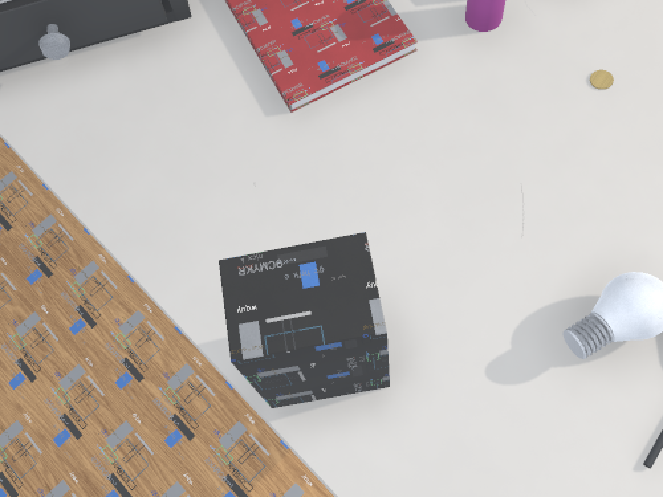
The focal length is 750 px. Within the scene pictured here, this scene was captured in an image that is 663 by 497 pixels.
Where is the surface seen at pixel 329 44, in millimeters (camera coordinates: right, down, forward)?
(-2, -191, 700)

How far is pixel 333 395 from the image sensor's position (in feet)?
1.918

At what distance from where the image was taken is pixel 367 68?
69.4cm

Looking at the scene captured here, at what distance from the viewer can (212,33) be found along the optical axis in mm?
733

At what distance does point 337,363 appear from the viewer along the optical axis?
1.618 ft

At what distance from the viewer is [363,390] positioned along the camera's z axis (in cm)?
58.5

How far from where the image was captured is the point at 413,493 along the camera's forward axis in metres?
0.560

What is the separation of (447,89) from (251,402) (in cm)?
32.9

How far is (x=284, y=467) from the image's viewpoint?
1.426 m

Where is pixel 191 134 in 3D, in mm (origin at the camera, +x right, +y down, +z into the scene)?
(-130, -106, 692)

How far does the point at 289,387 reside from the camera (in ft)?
1.752

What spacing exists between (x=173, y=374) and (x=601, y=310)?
110.1cm

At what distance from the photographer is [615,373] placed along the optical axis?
0.581 m

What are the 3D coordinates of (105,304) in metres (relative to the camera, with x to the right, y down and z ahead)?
(-0.480, 0.118, 1.580)
